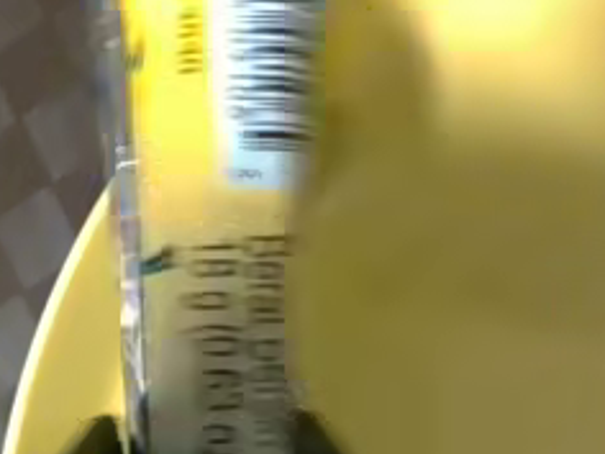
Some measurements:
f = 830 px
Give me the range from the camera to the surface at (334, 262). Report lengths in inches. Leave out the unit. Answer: 4.6
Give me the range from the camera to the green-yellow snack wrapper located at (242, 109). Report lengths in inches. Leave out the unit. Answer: 3.2
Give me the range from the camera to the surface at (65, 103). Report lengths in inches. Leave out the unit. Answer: 5.1
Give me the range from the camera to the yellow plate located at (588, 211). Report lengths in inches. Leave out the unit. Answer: 4.6
